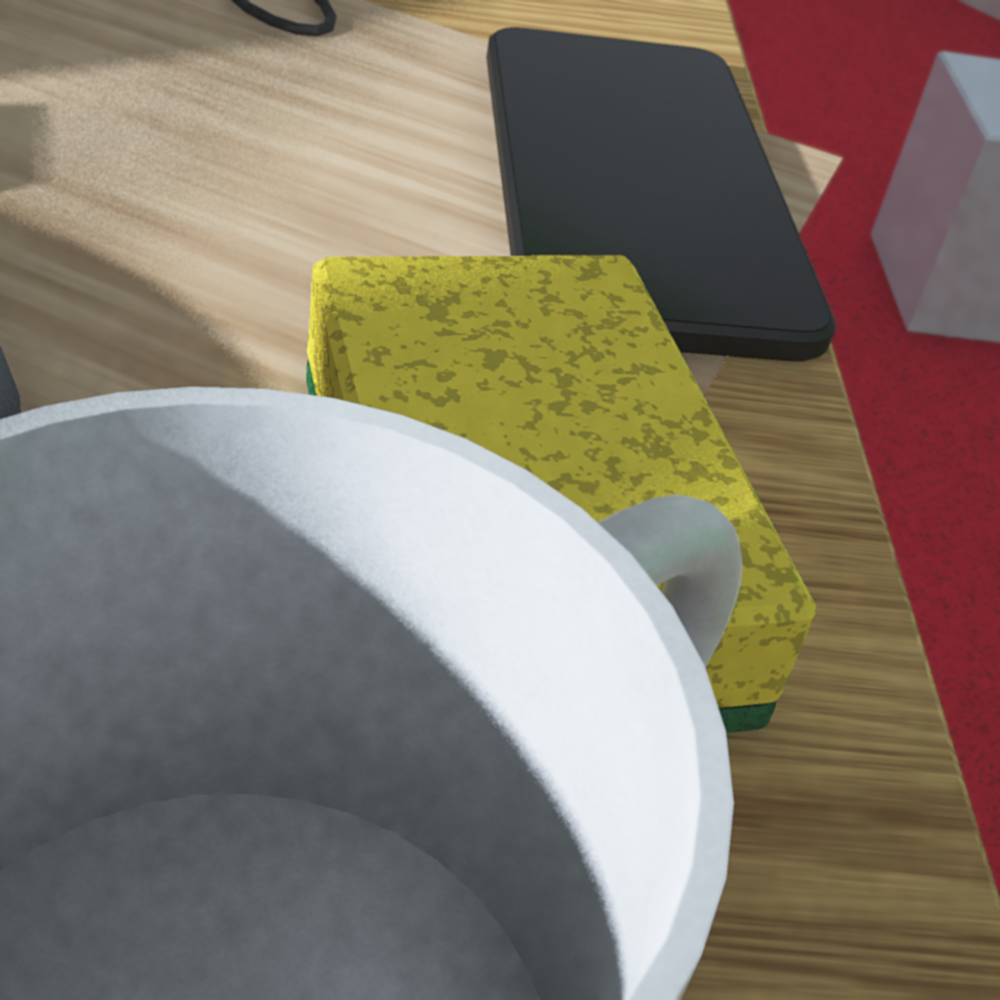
Question: Are the camera and the mug at 346,713 separated by more than 100 millimetres? (Y/N)
Answer: Y

Question: Tell me how far into the scene the phone at 654,186 sits, measured from the camera.
Answer: 346 millimetres

Question: What is the depth value of the surface at 521,480?
Answer: 150 millimetres

Question: Can you measure the phone at 654,186 to the mug at 346,713?
Answer: 202 millimetres

